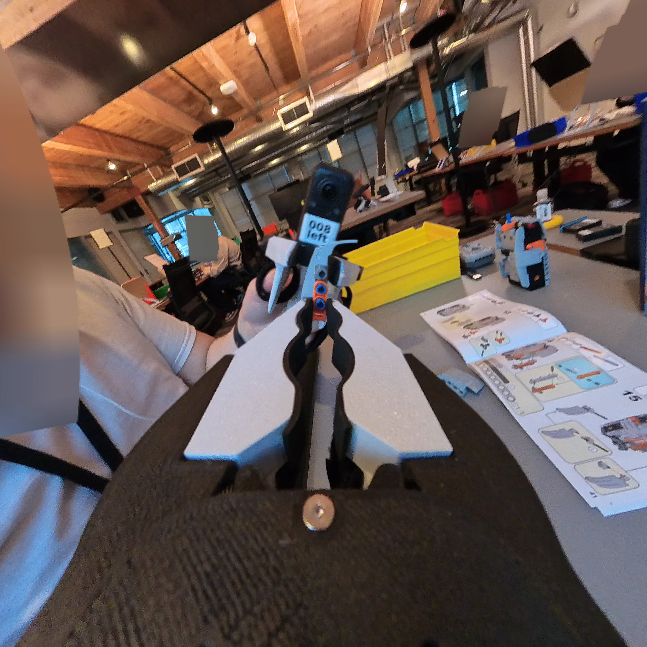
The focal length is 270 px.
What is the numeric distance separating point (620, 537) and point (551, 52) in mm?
2659

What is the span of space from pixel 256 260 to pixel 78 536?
4.019 m

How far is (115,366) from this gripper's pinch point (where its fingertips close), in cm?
30.8

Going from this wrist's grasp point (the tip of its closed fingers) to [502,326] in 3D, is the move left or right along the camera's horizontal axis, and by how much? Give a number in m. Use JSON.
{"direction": "right", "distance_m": 0.246}

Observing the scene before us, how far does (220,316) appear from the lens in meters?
3.910

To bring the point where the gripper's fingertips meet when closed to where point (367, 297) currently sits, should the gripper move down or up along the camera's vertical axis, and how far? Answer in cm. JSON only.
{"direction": "up", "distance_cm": 4.6}

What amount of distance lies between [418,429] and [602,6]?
741.2cm

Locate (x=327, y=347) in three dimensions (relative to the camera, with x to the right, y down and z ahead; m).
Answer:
(0.008, 0.049, 0.549)

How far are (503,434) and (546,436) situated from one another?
32 mm

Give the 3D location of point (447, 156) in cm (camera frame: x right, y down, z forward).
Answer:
(186.9, -251.8, 408.5)

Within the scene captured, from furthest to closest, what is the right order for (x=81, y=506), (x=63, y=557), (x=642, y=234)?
(x=642, y=234) → (x=81, y=506) → (x=63, y=557)

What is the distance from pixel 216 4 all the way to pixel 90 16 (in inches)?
40.90

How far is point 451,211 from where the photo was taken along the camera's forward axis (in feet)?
14.075

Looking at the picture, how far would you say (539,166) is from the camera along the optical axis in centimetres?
259.2

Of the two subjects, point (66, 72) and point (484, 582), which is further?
point (66, 72)

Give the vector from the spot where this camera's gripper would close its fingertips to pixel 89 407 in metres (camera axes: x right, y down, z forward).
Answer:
(-0.244, 0.101, 0.131)

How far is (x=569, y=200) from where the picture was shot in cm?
245.3

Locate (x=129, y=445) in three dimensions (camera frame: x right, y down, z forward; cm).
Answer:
(-21.3, 13.4, 29.8)

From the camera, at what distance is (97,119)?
4.196 m

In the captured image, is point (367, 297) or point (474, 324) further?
point (367, 297)

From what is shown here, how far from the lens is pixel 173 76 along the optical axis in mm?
4122

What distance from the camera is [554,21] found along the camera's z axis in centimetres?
466.4

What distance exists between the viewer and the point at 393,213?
1803mm

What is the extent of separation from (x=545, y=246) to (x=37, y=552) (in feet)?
2.185

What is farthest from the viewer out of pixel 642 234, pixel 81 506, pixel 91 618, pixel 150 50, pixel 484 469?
pixel 150 50

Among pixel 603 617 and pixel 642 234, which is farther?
pixel 642 234

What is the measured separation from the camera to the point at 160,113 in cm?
436.8
